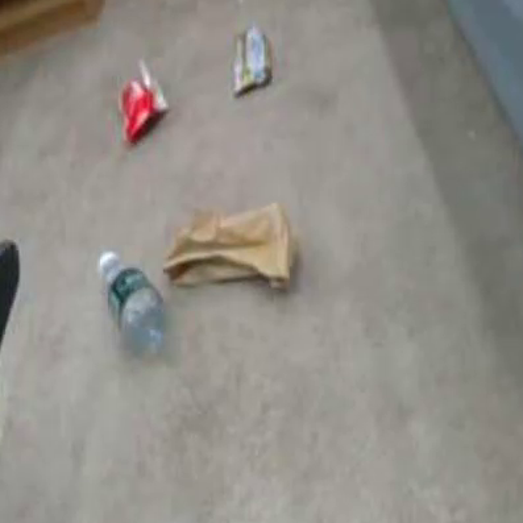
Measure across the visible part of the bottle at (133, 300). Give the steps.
Actual span ≈ 6.8 cm
Edge pixels: (109, 309), (161, 292)
Apparent span = √((161 − 109)² + (309 − 292)²) = 55 px
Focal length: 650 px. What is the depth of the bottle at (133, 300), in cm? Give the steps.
Depth = focal length × actual span ÷ apparent span = 650 × 6.8 ÷ 55 = 80.4 cm
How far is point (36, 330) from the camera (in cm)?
93.6
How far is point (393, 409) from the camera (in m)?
0.665
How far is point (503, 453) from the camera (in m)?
0.596
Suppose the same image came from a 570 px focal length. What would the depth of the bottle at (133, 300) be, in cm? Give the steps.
Depth = focal length × actual span ÷ apparent span = 570 × 6.8 ÷ 55 = 70.5 cm
